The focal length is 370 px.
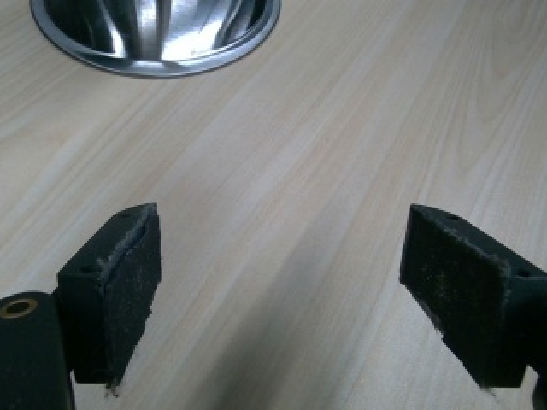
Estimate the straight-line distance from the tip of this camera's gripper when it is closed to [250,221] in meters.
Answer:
0.05

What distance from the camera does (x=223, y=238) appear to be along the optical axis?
154mm

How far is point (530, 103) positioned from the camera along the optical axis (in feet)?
0.73

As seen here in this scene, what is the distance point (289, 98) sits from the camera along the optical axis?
7.75 inches

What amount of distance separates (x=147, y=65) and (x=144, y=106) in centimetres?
2.5

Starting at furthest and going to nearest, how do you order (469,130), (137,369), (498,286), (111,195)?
1. (469,130)
2. (111,195)
3. (137,369)
4. (498,286)

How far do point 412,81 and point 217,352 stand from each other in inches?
7.08

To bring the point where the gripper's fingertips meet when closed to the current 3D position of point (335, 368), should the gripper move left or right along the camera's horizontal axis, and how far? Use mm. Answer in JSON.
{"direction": "right", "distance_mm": 20}

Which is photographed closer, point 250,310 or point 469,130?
point 250,310

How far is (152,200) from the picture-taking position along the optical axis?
15.7 cm

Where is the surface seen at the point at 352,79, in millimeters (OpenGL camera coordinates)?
(44, 70, -211)

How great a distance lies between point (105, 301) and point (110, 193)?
10.2 centimetres

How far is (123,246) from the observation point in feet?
0.25

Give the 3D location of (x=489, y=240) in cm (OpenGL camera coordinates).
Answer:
(4.5, -0.7, -8.0)

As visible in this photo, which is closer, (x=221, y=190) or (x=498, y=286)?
(x=498, y=286)

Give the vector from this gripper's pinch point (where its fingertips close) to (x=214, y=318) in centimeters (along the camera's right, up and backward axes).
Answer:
(-2.5, -3.5, -2.5)

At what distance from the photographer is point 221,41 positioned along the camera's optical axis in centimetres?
20.5

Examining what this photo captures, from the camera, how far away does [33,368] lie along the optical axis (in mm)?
49

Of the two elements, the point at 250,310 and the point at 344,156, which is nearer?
the point at 250,310

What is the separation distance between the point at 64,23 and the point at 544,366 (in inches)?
9.48

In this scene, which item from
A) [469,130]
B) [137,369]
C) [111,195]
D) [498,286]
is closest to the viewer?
[498,286]

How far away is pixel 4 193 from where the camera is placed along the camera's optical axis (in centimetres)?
14.8

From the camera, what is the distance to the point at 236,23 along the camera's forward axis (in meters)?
0.21

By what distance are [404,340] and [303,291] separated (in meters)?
0.04

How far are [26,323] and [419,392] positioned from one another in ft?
0.43

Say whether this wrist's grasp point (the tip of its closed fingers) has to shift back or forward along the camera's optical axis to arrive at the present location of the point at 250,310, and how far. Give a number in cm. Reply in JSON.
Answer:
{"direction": "forward", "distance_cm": 2.9}

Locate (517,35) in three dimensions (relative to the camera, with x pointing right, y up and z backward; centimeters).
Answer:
(15.9, 11.2, -25.3)
